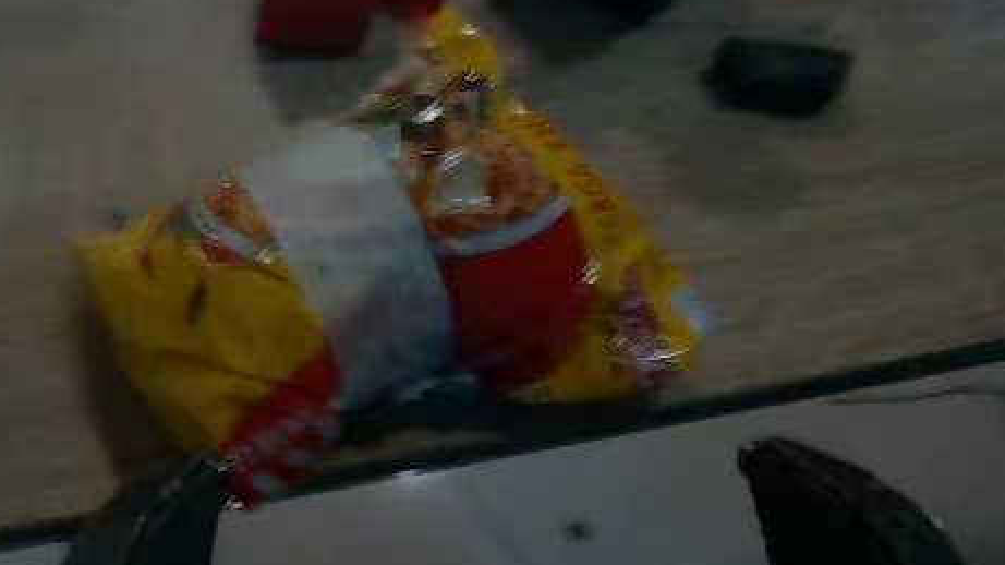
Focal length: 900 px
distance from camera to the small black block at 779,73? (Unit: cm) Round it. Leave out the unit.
29

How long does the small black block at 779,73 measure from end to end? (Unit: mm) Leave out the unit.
44

